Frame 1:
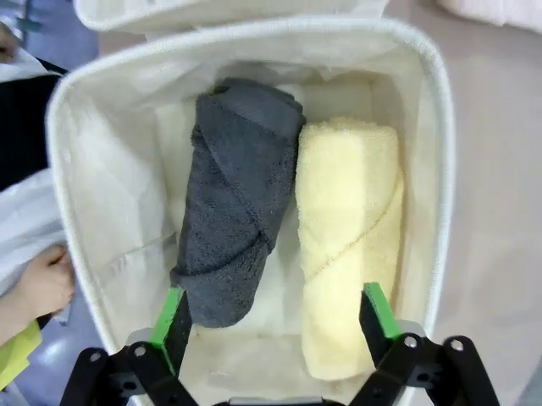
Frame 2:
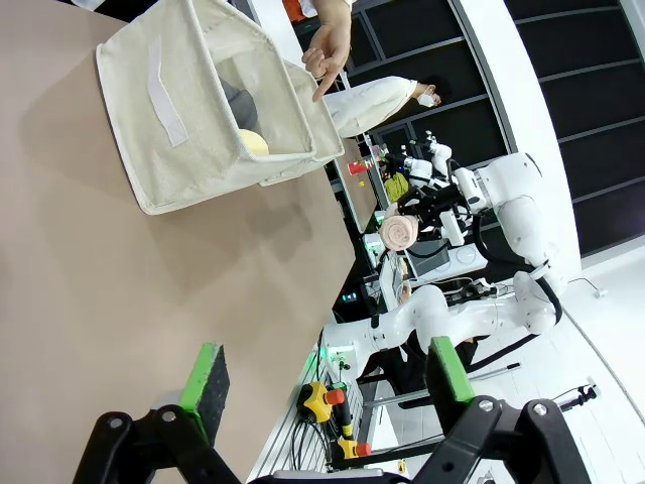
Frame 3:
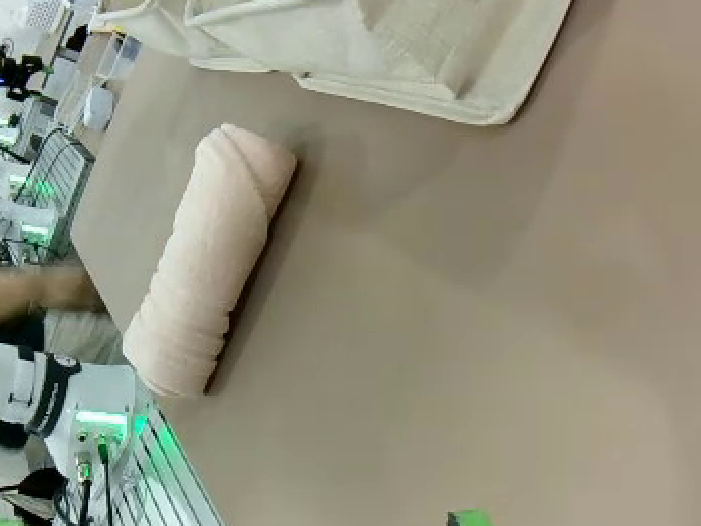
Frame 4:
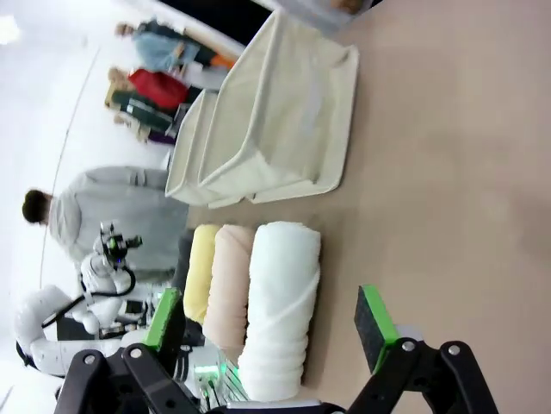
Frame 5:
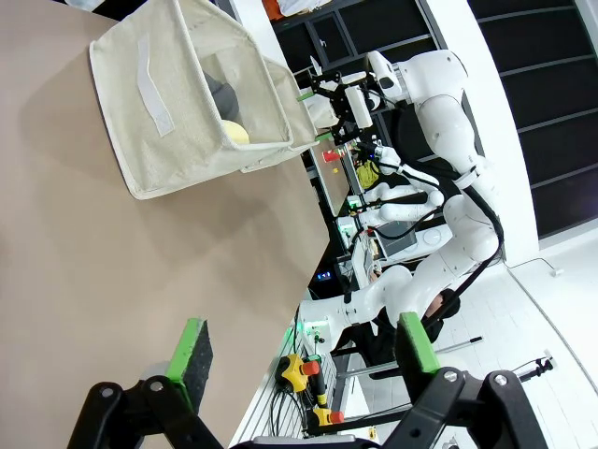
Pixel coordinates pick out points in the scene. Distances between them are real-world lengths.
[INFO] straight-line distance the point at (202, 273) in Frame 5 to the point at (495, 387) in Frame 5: 15.9 in
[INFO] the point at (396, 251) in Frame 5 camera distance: 155.4 in
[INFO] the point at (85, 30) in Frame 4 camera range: 130.7 in
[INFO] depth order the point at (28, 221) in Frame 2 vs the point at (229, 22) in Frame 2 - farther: The point at (229, 22) in Frame 2
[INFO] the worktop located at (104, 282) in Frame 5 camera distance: 11.1 in
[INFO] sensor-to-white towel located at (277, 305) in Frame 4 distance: 13.2 in
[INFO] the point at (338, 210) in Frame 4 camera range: 14.7 in
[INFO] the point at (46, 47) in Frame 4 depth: 123.9 in
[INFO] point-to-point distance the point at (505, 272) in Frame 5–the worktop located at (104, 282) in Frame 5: 179.7 in
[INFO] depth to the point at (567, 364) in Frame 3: 12.3 in
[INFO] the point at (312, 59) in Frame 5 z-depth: 155.2 in
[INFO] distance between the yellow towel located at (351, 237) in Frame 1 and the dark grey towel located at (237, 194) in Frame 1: 3.4 in
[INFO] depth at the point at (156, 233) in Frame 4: 48.6 in
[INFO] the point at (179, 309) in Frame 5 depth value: 14.8 in
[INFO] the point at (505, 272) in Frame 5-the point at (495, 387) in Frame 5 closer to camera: The point at (495, 387) in Frame 5
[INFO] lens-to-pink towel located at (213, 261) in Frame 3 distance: 20.7 in
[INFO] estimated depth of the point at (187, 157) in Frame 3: 30.9 in
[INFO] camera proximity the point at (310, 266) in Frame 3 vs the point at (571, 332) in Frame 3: The point at (571, 332) in Frame 3
